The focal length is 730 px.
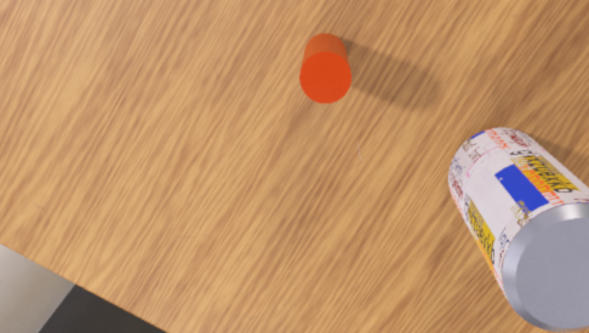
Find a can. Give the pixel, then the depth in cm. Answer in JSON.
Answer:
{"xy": [544, 233], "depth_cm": 26.0}

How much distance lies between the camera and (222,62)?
1.256 ft

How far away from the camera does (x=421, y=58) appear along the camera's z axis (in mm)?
378

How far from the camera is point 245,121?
391 mm

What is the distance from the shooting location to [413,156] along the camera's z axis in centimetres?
39.2

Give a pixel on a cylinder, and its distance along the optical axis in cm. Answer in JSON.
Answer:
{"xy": [325, 69], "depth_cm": 30.4}

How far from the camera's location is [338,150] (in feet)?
1.289

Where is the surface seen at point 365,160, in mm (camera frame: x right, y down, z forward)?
(38, -3, 394)

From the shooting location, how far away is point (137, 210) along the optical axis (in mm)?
407

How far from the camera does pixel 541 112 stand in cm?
38.3

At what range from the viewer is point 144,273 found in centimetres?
41.7

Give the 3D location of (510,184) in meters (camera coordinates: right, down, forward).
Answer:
(0.090, 0.008, 0.301)
